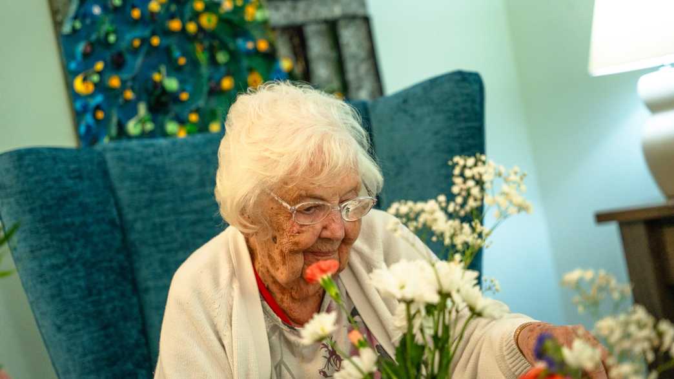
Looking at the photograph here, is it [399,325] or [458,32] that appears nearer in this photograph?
[399,325]

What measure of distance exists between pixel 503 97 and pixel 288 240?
1921mm

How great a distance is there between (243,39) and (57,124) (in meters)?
0.70

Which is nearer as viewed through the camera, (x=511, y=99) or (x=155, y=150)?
(x=155, y=150)

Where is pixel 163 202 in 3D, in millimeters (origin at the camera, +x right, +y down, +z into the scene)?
(-457, 34, 1822)

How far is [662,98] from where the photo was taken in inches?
71.8

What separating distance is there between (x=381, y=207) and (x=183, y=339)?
87cm

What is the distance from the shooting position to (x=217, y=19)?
243 cm

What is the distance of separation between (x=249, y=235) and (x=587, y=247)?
1.78m

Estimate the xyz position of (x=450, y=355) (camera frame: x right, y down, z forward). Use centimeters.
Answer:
(13, 19, 81)

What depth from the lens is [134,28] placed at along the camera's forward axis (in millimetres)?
2287

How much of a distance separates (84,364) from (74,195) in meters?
0.40

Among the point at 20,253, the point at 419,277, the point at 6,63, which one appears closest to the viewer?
the point at 419,277

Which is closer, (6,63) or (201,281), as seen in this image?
(201,281)

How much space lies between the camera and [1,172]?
1.62 m

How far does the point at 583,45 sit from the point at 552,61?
0.20 metres

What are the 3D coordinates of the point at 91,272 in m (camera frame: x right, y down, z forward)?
(-0.60, 0.20, 1.68)

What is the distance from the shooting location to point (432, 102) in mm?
1884

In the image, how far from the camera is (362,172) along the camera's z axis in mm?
1359

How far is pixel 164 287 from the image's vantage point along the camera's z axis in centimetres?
180

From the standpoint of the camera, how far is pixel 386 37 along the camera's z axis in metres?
2.79

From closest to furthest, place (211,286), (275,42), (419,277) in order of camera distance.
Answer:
(419,277)
(211,286)
(275,42)

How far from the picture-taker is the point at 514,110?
2953 millimetres
